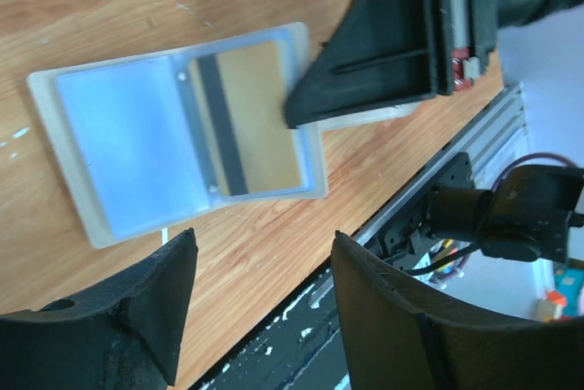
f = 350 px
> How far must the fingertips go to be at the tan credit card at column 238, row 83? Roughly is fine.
Estimated at 102 millimeters.
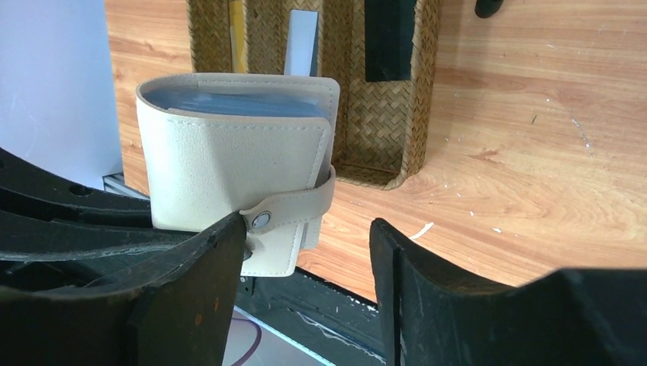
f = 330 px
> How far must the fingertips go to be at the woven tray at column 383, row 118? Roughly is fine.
Estimated at 210 millimeters.
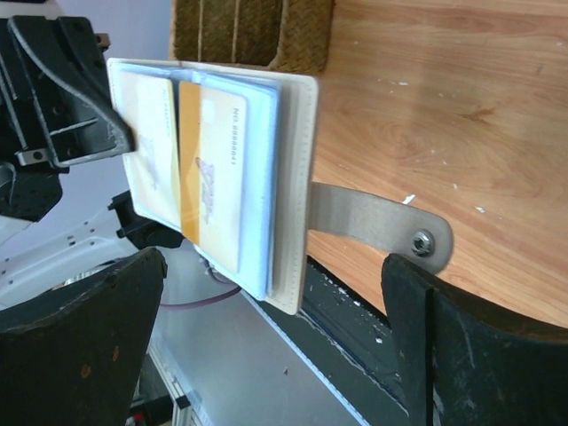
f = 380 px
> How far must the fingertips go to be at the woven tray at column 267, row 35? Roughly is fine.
Estimated at 358 millimeters.
